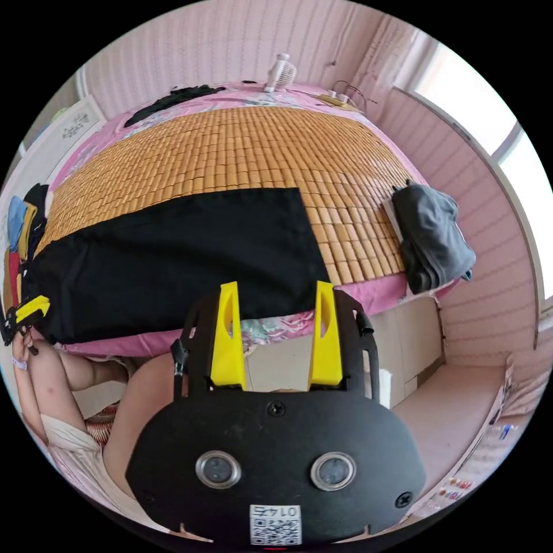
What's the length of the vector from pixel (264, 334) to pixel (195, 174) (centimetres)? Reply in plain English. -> It's about 40.3 centimetres.
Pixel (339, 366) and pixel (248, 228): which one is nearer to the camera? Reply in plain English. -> Should be pixel (339, 366).
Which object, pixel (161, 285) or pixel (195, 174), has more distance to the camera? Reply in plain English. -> Pixel (195, 174) lies farther out.
